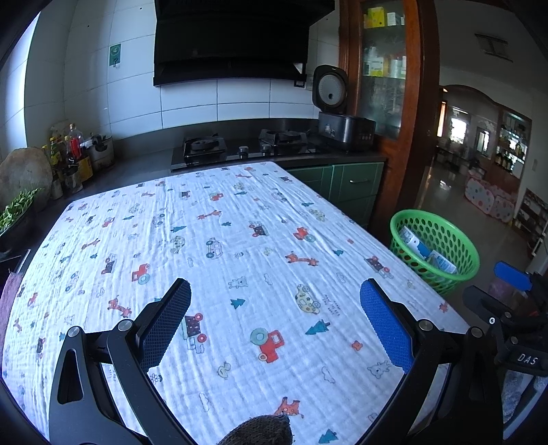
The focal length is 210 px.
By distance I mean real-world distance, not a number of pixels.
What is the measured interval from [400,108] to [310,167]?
70.7 centimetres

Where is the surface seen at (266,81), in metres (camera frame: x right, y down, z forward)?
(-0.059, -0.852, 1.095)

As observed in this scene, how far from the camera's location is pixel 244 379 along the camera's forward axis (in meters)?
0.168

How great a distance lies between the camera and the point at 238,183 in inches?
22.71

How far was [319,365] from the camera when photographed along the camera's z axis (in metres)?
0.183

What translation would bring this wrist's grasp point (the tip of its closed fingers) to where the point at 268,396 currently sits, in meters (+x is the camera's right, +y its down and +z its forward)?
(-0.007, 0.136, 0.022)

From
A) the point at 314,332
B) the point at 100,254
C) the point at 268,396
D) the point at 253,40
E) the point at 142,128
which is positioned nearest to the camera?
the point at 268,396

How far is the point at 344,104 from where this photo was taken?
116.3cm

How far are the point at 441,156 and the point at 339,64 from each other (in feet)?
17.193

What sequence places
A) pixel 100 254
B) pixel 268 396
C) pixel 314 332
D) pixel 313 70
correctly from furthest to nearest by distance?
pixel 313 70
pixel 100 254
pixel 314 332
pixel 268 396

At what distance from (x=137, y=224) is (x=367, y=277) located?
0.460 metres

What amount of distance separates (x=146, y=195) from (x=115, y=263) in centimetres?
27.7

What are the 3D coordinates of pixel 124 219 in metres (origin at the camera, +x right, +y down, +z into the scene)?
(-0.358, -0.003, 0.406)

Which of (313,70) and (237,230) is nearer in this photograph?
(237,230)

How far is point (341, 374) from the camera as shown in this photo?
0.561 ft

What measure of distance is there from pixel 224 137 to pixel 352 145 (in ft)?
2.405

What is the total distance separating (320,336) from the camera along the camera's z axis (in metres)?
0.214

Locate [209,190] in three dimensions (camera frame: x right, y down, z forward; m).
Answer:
(-0.175, -0.079, 0.532)

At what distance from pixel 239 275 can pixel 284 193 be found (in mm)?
287

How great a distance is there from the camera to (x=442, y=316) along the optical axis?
0.213 metres

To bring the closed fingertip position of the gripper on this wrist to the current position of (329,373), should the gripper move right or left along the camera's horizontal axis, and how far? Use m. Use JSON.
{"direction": "right", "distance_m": 0.056}

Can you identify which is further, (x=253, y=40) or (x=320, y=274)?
(x=253, y=40)

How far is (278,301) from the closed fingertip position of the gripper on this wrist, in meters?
0.145

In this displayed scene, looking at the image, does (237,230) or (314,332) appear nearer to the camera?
(314,332)

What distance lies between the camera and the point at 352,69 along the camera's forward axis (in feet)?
3.652

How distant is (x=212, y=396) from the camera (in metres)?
0.147

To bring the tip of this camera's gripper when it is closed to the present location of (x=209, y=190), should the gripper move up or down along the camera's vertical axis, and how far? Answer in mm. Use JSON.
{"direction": "up", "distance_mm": 115}
